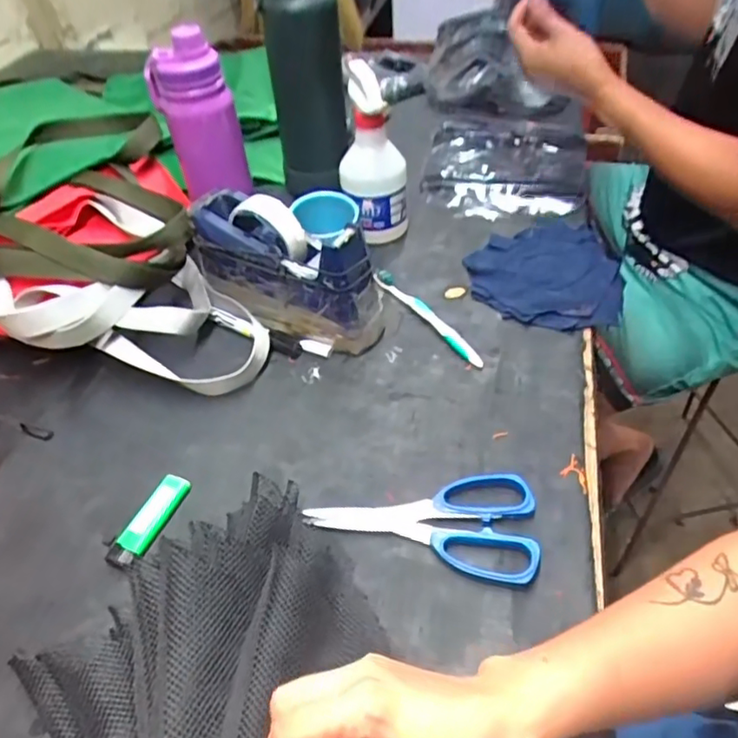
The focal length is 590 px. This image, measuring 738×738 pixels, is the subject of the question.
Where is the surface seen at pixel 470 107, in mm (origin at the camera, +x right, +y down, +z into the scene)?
(159, -413, 925)

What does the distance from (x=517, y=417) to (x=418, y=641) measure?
8.26 inches

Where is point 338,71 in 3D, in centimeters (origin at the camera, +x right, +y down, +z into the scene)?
(-3.8, -36.5, 72.1)

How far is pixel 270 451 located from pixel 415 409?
0.442ft

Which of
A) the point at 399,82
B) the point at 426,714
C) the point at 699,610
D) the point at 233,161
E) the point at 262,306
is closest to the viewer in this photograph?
the point at 426,714

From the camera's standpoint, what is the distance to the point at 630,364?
2.715 ft

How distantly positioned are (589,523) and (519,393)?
0.137 metres

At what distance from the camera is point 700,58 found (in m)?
0.814

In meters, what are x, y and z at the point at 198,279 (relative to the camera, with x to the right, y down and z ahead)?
(-0.196, -0.103, 0.674)

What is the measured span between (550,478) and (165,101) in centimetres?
55.1

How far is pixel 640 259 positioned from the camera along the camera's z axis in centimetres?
90.3

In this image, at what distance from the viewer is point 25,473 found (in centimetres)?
51.3

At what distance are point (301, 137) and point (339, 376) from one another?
14.80 inches

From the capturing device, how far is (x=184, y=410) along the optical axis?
55.3 cm

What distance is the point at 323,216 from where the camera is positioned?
0.662 meters

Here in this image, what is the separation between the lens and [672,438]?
1465 millimetres

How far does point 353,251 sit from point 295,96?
314 millimetres

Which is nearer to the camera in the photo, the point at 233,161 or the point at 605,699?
the point at 605,699

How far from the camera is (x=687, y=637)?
312mm

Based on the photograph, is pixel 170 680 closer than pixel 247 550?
Yes

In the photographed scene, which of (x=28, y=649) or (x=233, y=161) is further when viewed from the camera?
(x=233, y=161)

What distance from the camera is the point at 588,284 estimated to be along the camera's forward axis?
63.4 centimetres

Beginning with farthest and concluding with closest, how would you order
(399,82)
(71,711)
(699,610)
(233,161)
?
(399,82), (233,161), (71,711), (699,610)
